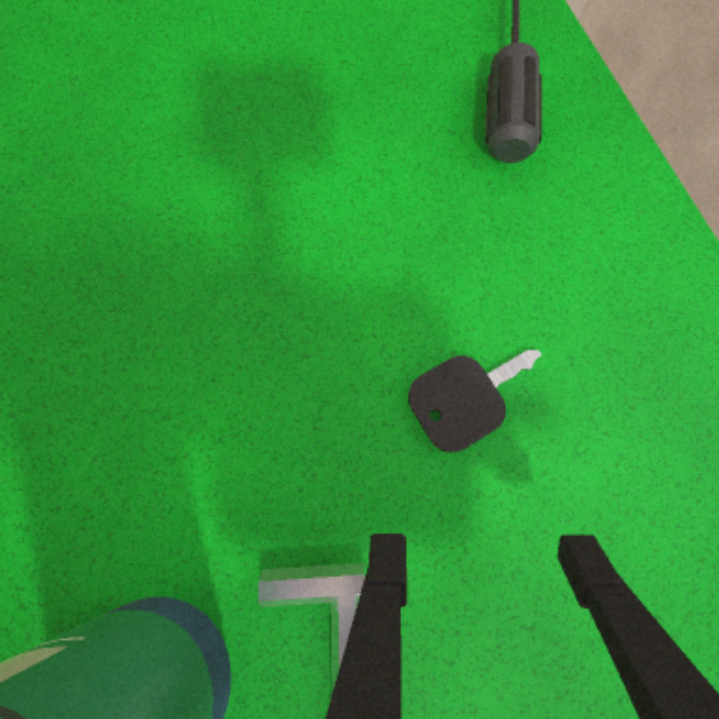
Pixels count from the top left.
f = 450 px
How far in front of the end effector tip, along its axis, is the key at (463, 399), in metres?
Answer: 0.041 metres
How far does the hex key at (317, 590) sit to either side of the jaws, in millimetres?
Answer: left by 44 millimetres
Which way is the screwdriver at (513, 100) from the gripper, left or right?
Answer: right
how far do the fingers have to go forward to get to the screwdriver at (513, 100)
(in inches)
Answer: 3.5 inches
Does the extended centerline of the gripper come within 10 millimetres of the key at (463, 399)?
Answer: nope
